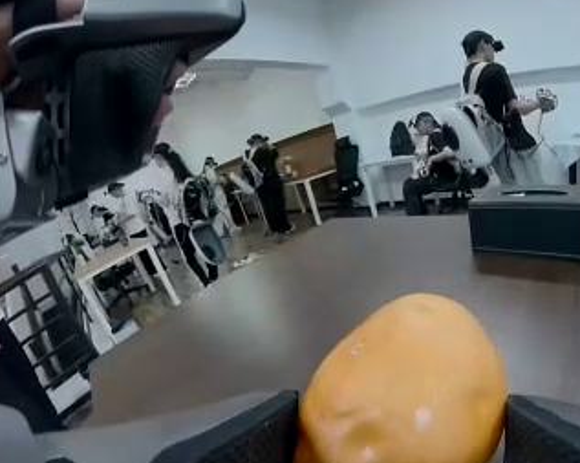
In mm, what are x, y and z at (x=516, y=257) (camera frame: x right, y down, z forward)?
(366, 35, 356)

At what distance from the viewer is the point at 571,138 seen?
184.9 cm

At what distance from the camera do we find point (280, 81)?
17.144ft

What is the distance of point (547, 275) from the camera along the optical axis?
0.28 metres

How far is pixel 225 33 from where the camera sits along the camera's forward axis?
163mm

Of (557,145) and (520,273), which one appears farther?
(557,145)

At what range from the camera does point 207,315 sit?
1.948ft

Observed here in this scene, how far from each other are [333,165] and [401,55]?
214.3cm

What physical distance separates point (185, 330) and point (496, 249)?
2.011 ft

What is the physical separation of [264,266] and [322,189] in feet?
14.49

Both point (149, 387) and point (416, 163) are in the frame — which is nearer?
point (149, 387)

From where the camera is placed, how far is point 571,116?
1979 mm

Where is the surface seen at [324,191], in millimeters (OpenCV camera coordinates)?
(592, -717, 5015)

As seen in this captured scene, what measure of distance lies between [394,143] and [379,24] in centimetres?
172.2

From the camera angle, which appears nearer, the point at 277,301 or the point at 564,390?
the point at 564,390

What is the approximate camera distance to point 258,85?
568.7 cm

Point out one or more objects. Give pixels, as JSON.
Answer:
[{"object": "orange-brown potato", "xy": [401, 412]}]

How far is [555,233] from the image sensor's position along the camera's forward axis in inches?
11.45
